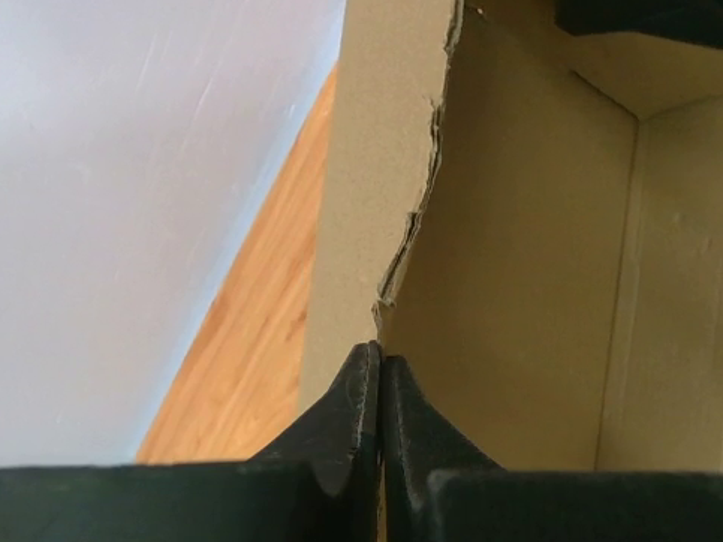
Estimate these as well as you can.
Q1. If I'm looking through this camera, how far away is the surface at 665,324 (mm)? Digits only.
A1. 277

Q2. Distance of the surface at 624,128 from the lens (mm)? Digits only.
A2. 296

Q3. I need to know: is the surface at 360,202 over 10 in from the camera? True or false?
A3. False

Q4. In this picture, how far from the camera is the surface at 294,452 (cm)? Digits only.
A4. 8.2

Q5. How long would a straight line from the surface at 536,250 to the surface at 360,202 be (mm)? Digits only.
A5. 121

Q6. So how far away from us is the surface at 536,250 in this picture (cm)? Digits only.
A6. 27.1

